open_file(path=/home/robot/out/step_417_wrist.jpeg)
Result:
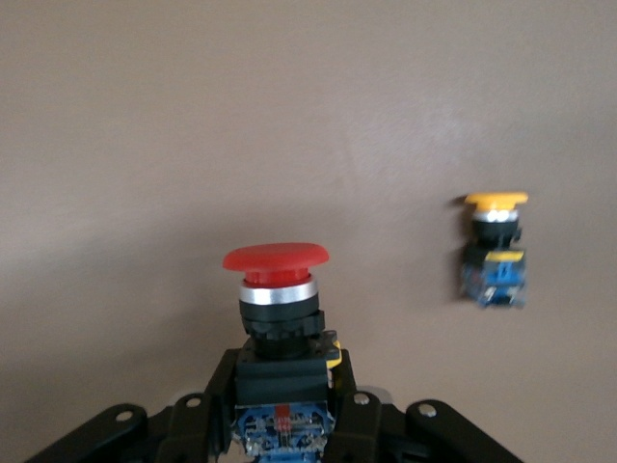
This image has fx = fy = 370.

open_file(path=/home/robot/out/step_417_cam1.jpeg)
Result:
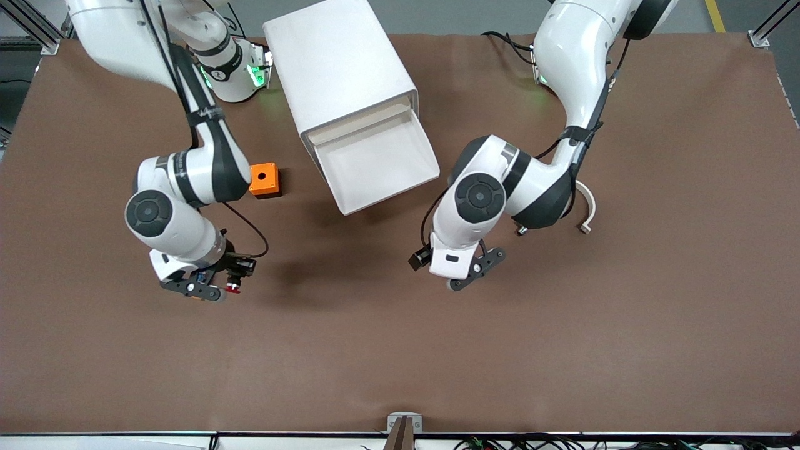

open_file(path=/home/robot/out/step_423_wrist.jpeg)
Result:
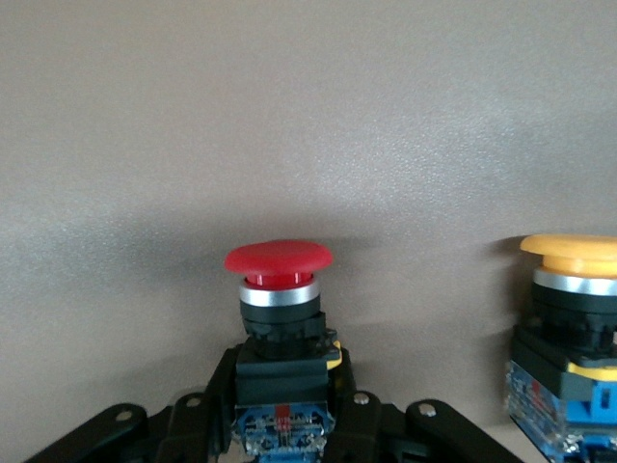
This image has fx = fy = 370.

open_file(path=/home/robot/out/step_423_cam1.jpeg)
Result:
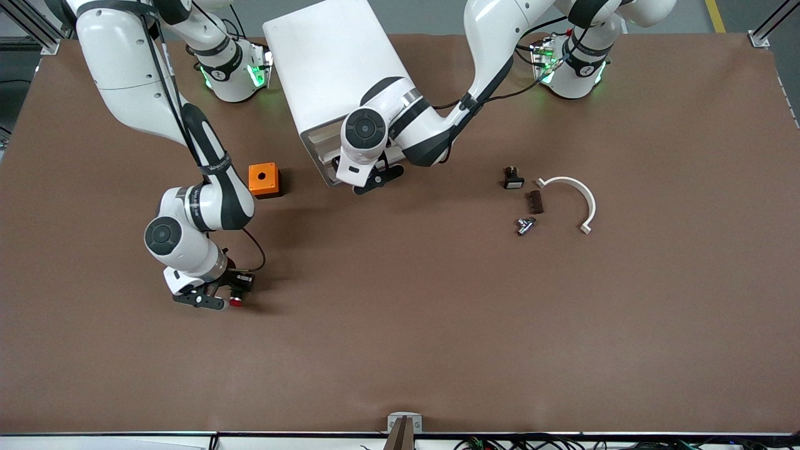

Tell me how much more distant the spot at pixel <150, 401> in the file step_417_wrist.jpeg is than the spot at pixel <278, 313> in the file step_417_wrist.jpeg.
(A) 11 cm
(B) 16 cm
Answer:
B
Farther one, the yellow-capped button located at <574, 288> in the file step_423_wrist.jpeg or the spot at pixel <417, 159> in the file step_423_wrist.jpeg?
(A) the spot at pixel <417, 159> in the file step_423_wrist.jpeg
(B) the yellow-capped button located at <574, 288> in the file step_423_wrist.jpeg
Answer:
A
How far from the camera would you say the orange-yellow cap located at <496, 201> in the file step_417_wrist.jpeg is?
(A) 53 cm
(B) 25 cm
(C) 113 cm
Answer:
B
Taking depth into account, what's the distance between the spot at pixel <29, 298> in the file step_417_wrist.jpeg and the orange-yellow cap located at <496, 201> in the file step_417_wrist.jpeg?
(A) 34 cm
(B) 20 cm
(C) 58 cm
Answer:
A
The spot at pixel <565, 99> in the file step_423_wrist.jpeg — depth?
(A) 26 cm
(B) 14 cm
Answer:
B
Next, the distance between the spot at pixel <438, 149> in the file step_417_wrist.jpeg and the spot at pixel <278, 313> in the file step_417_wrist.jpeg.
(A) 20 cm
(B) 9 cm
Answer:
A
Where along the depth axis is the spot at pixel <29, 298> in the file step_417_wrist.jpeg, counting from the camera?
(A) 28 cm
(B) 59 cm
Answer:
A
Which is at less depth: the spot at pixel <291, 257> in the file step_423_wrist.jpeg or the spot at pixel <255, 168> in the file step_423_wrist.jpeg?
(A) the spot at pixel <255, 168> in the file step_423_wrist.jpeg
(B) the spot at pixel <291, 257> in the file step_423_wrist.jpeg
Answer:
B
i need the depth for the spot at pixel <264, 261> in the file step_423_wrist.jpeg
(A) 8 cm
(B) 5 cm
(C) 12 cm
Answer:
C
